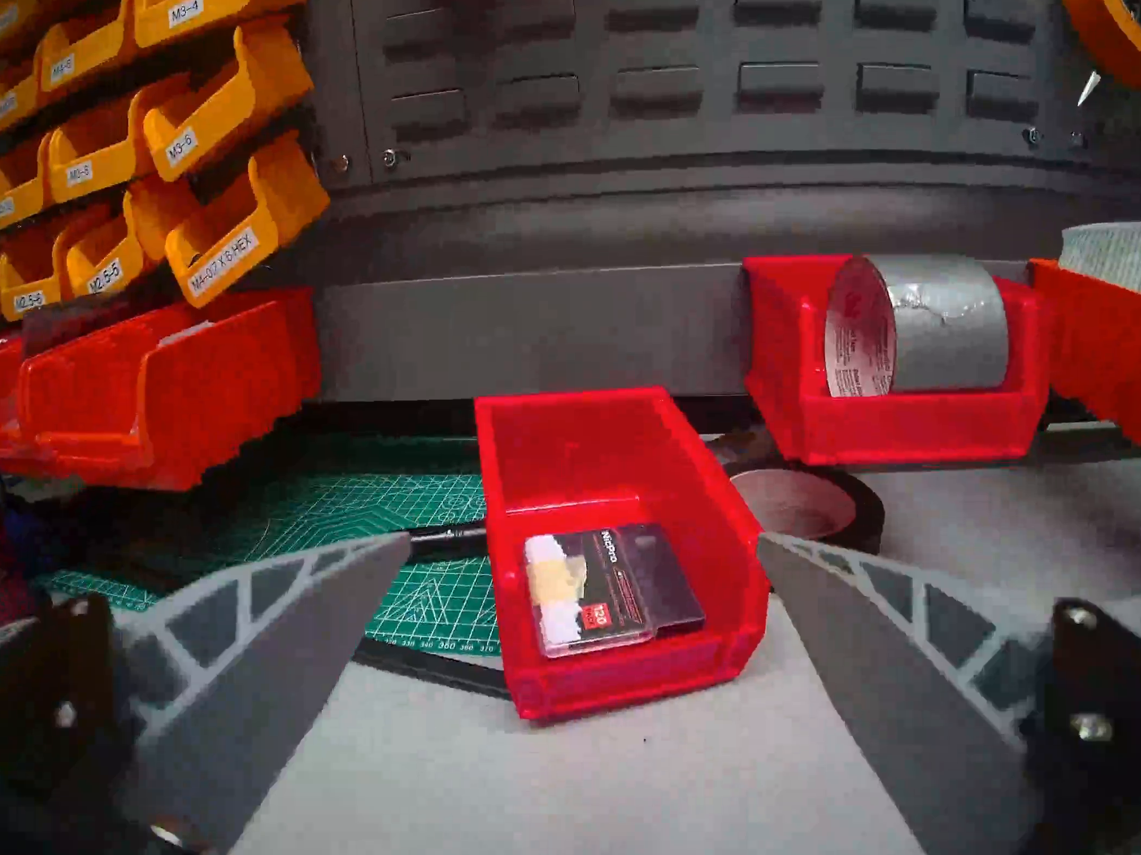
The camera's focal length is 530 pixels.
Please estimate the real-world length of the plain red plastic bin at [570, 462], taking its longest visible dimension. [mm] Number only. 148
Across, is the plain red plastic bin at [570, 462] bigger than 140 mm? (yes/no) no
Please report the distance between the lens and the plain red plastic bin at [570, 462]. [mm] Number only. 299
